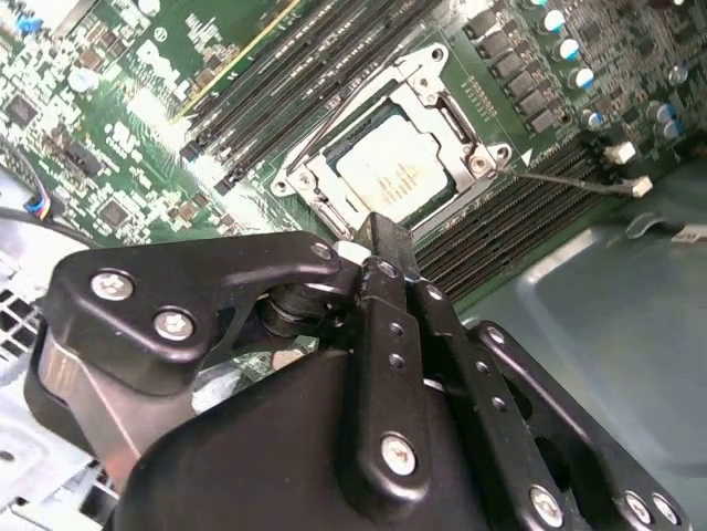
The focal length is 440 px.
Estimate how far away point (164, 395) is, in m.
0.07
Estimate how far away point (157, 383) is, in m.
0.07
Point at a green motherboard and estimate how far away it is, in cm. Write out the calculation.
Pixel: (160, 115)
Endpoints: (24, 151), (688, 151)
Apparent size = 688 − 24 = 664 px
Real size ≈ 32.8 cm
Depth = focal length × real size / apparent size = 440 × 32.8 / 664 = 21.7 cm
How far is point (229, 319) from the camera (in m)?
0.10
